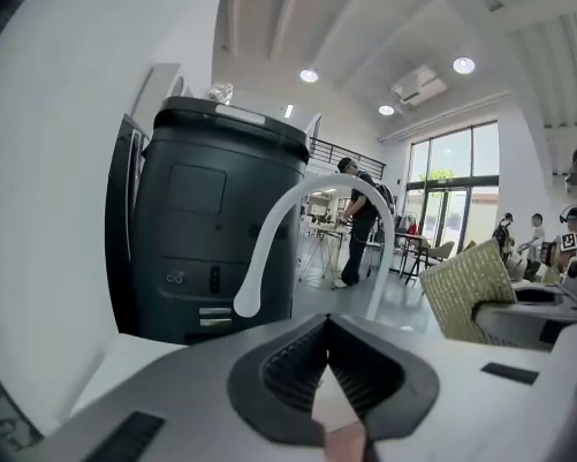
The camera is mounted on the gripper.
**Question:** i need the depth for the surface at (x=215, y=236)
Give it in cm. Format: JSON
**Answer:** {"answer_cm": 49}

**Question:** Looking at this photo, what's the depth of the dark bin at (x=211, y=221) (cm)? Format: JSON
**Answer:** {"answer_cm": 48}

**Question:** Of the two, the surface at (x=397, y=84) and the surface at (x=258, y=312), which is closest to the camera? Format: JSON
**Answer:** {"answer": "surface at (x=258, y=312)"}

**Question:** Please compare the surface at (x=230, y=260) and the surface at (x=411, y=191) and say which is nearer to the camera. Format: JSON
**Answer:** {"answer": "surface at (x=230, y=260)"}

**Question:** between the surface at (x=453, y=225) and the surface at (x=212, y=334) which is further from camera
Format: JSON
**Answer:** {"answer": "surface at (x=453, y=225)"}

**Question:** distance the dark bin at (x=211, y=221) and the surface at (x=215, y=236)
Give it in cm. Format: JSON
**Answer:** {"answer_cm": 4}

